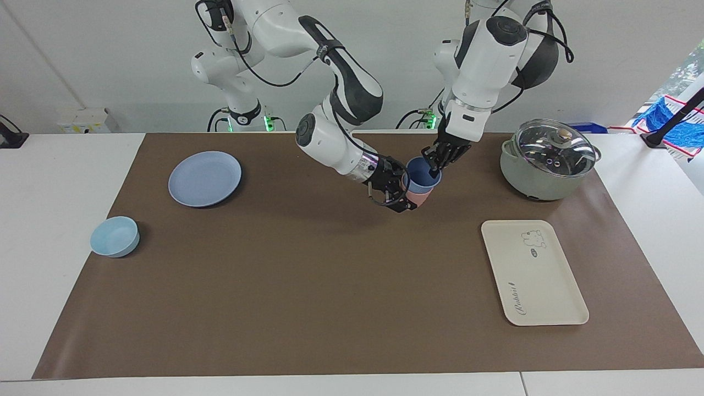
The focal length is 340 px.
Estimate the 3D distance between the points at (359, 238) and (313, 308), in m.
0.24
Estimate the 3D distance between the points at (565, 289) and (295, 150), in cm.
92.5
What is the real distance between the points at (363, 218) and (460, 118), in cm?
49.4
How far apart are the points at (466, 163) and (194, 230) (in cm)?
90.3
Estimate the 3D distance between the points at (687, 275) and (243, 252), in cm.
125.6
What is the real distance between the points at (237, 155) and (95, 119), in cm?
124.5
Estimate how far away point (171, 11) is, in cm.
146.5
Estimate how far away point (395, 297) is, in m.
0.89
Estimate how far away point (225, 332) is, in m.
0.83
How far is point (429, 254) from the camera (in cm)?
96.7
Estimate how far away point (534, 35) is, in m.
0.61
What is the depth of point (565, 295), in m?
0.90
